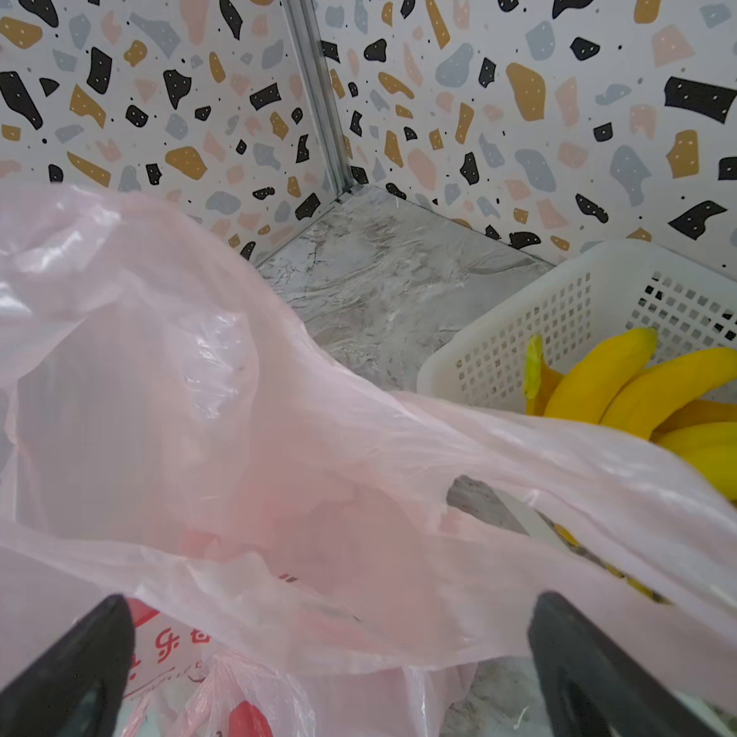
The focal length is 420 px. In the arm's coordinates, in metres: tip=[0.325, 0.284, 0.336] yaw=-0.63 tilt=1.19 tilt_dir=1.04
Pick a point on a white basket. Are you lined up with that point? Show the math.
White basket: pixel (555, 328)
Going straight down, the gripper lands at: (429, 719)
Gap right in the image ≈ 0.169 m
Gap up in the image ≈ 0.291 m
Image right, in the arm's axes = (cos(yaw), sin(yaw)) = (cos(-0.63), sin(-0.63)) = (0.808, -0.589)
Image up, in the arm's axes = (-sin(yaw), cos(yaw)) = (0.589, 0.808)
Move = gap right * image right + gap up * image up = 0.169 * (0.808, -0.589) + 0.291 * (0.589, 0.808) = (0.308, 0.136) m
New position = tip + move = (0.325, 0.284) + (0.308, 0.136) = (0.633, 0.420) m
Distance to move = sqrt(0.308^2 + 0.136^2) = 0.337 m
Lined up (within 0.02 m)? 0.337 >= 0.02, so no
